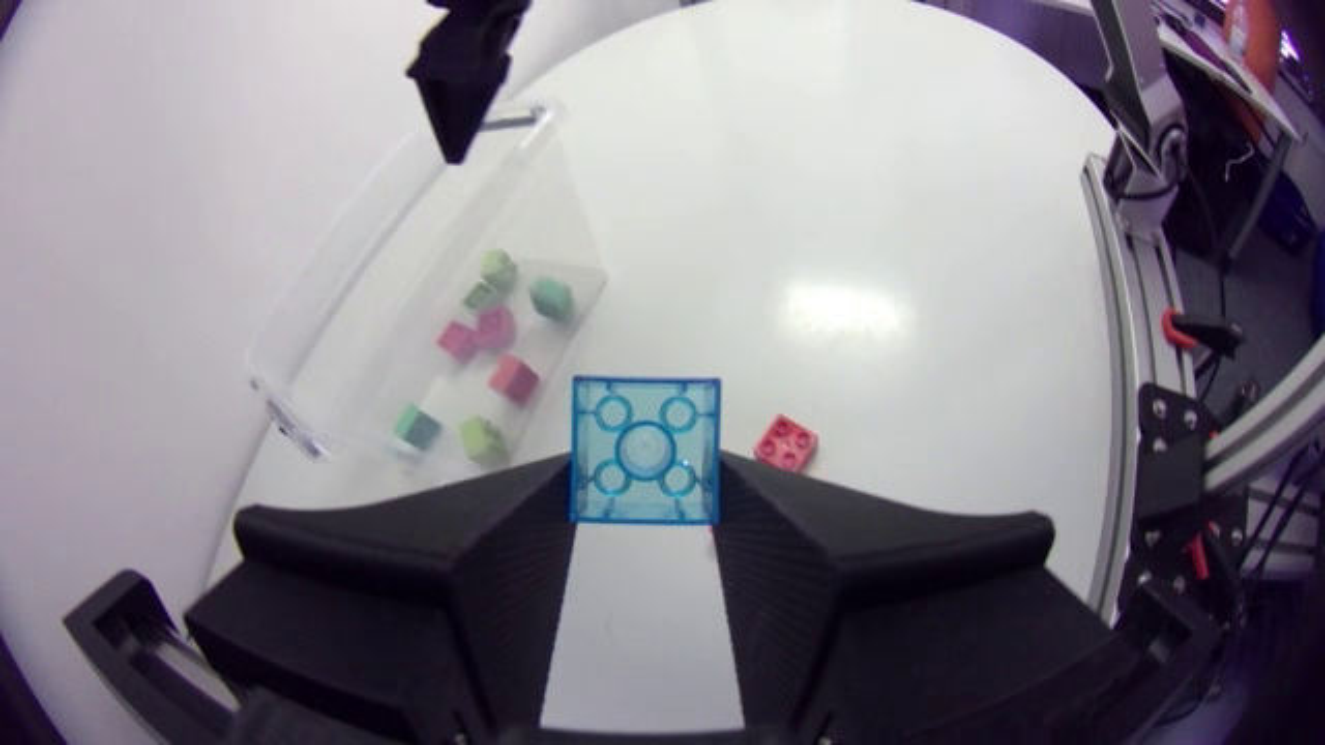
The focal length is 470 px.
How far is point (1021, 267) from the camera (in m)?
0.30
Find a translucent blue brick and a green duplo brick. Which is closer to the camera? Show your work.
Translucent blue brick: pixel (646, 421), depth ≈ 10.0 cm
Green duplo brick: pixel (481, 435), depth ≈ 32.4 cm
Comparison: 10.0 < 32.4
Closer: translucent blue brick
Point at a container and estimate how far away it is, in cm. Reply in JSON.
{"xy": [439, 214], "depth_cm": 41.0}
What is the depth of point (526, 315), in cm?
33.9
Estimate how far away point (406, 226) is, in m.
0.38
